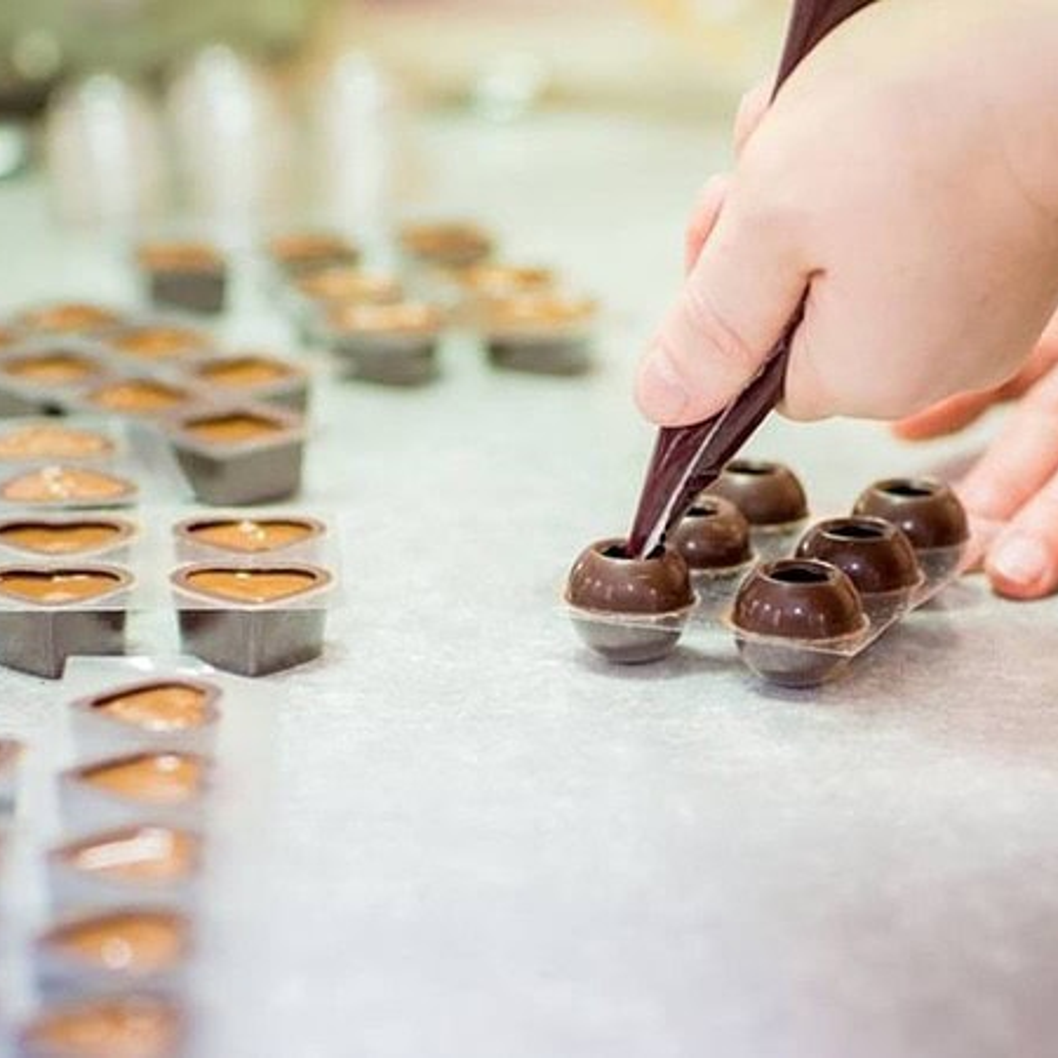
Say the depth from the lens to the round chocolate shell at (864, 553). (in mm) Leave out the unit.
701
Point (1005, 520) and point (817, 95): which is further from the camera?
point (1005, 520)
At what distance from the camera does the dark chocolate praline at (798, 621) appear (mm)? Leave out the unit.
668
